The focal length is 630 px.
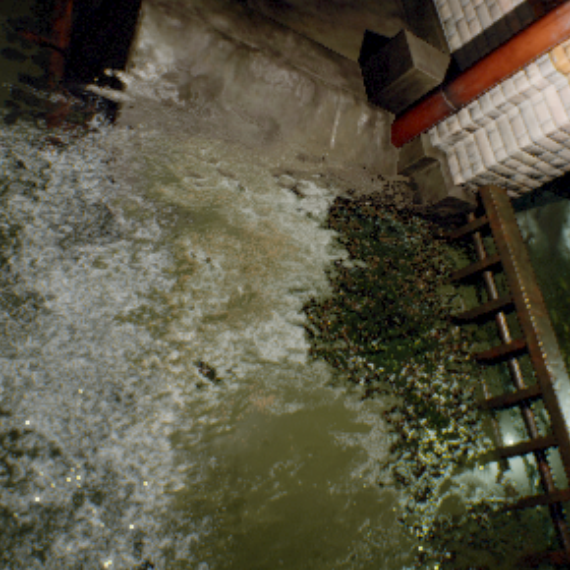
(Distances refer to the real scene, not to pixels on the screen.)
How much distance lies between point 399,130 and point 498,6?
1.15 meters

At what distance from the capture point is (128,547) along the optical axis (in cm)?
302

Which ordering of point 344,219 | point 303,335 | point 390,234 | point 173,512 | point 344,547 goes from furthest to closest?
point 390,234 > point 344,219 > point 303,335 > point 344,547 > point 173,512

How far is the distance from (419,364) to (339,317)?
750 millimetres

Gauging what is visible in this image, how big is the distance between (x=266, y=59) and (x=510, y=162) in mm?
1824

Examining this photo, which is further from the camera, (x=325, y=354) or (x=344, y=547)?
(x=325, y=354)

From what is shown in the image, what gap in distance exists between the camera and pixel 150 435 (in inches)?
127

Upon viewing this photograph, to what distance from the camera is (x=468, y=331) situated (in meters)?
4.52

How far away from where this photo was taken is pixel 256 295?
12.3 ft

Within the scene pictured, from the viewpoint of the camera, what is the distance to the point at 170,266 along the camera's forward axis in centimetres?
321

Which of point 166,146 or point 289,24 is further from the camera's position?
point 289,24

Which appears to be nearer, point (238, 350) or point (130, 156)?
point (130, 156)

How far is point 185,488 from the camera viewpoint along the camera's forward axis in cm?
321

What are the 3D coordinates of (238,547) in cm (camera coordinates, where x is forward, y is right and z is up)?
(323, -20, -120)

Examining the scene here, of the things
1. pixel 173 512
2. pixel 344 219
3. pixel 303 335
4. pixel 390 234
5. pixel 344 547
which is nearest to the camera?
pixel 173 512

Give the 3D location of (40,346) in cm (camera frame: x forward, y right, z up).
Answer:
(418, -152, -35)

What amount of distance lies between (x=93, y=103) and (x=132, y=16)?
53 cm

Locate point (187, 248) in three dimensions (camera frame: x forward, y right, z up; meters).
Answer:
(3.26, -0.49, 0.21)

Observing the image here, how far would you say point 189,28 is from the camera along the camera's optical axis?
3.33 m

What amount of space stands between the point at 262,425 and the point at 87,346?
100 centimetres

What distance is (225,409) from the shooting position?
344cm

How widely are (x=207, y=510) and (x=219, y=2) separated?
108 inches

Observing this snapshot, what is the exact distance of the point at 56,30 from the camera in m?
4.58
